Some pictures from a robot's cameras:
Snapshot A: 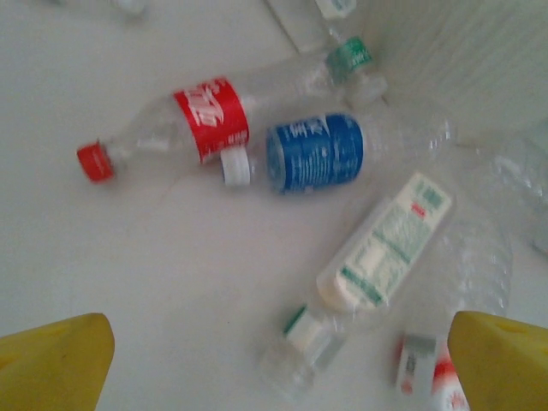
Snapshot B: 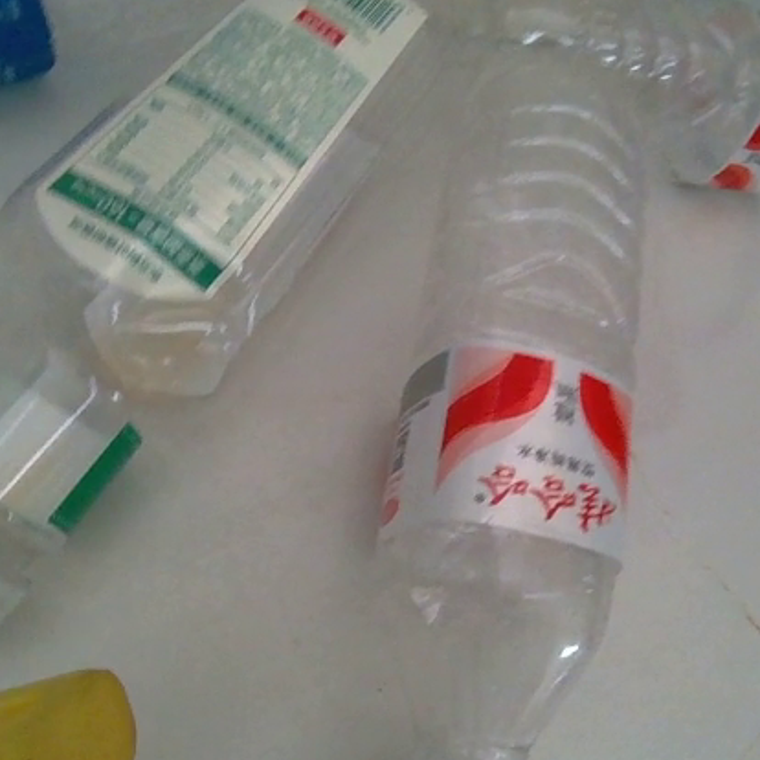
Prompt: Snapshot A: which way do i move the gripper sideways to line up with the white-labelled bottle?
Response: right

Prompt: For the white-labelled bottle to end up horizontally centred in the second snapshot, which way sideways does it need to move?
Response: left

